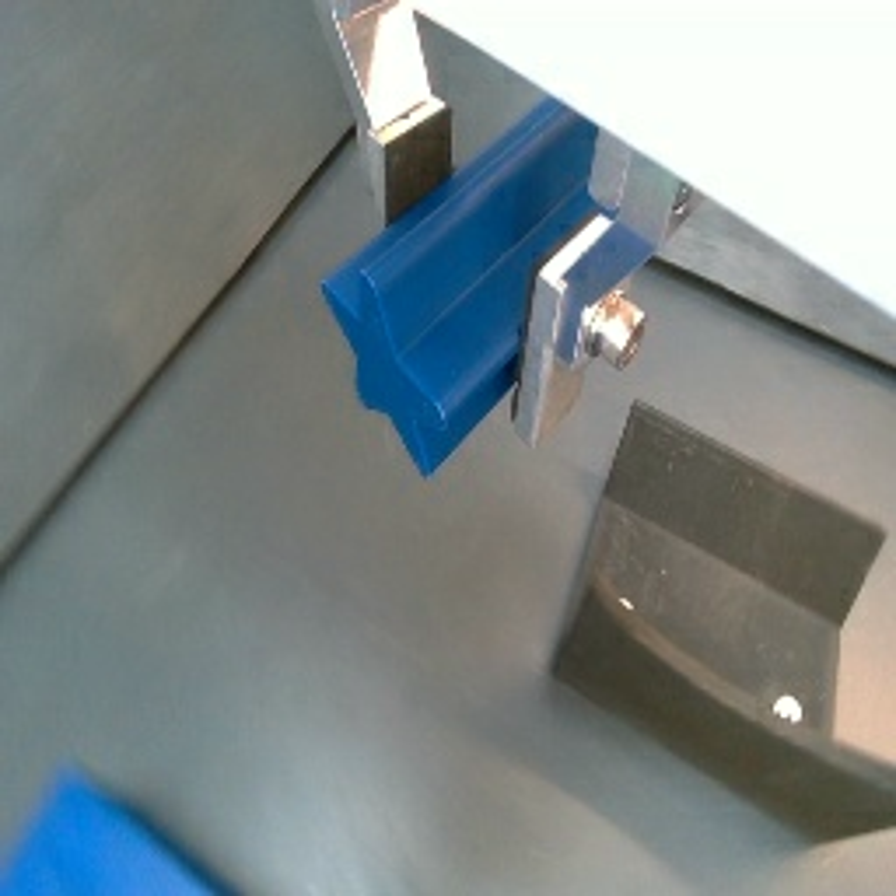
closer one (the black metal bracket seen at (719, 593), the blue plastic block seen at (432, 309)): The blue plastic block.
